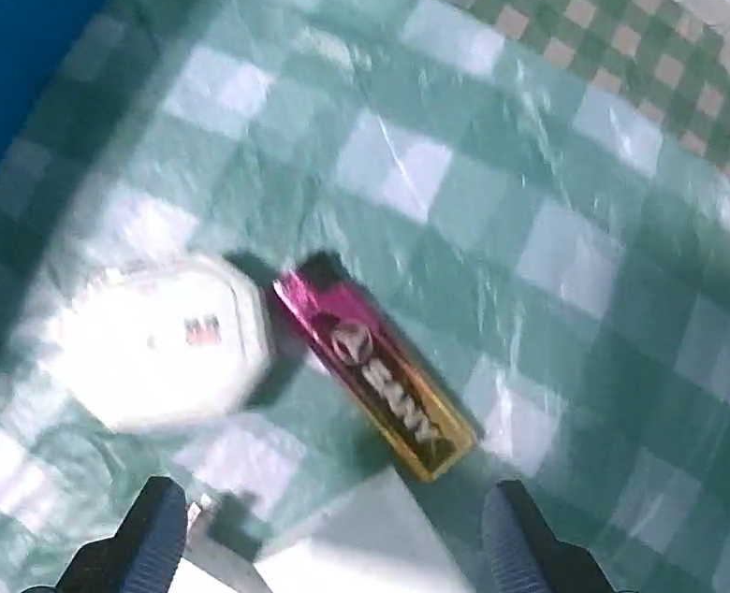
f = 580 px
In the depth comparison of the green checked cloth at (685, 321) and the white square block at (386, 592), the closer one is the white square block.
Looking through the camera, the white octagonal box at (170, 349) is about 16.4cm away.
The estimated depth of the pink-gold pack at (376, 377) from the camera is 17.2cm.
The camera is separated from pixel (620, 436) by 18.1cm.
